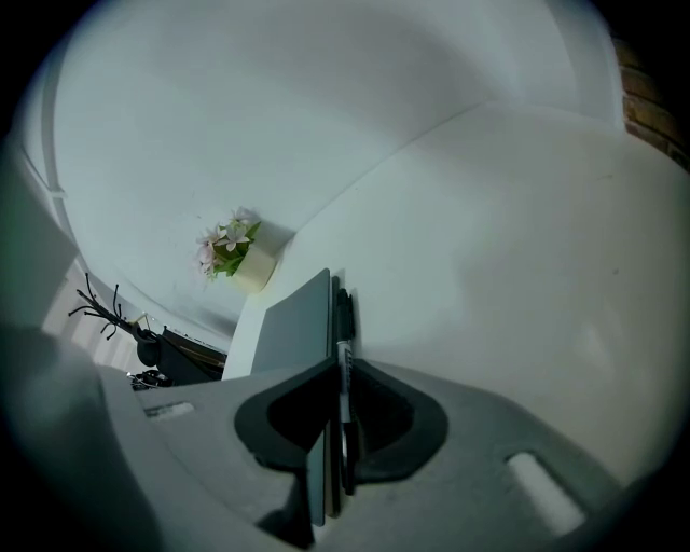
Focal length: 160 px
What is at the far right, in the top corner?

It's part of a brick wall.

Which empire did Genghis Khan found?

Genghis Khan founded the Mongol Empire.

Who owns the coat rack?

Can't tell from the photo.

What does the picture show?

A gripper's dark jaws are around a marker and a thin grey, book-like object on a white surface, with a small pot of flowers and a coat rack farther back.

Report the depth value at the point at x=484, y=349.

That's 6.8 centimetres.

